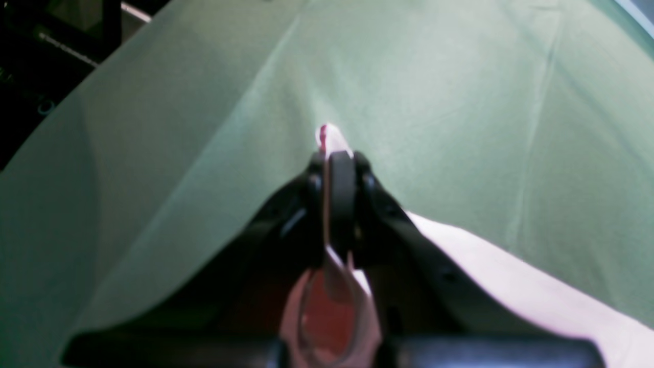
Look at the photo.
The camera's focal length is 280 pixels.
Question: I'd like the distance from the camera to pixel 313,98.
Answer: 9.1 inches

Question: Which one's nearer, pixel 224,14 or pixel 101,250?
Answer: pixel 101,250

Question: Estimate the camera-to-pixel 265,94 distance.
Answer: 8.8 inches

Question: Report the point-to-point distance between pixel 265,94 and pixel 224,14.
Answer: 3.5 inches

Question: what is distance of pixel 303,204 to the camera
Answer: 3.6 inches

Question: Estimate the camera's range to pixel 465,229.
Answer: 8.4 inches

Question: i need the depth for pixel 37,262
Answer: 6.4 inches

